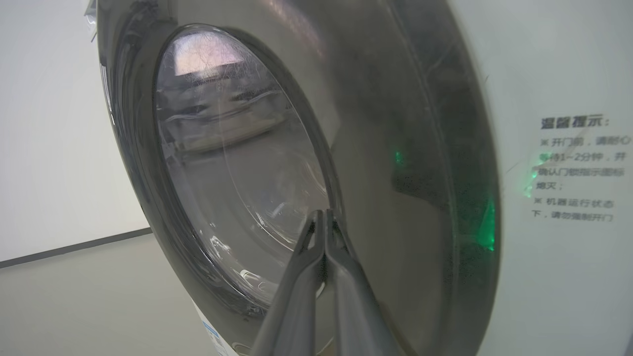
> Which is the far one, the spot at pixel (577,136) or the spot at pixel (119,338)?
The spot at pixel (119,338)
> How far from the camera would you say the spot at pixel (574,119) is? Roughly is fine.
84 millimeters
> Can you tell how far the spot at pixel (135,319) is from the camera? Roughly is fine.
765 millimeters
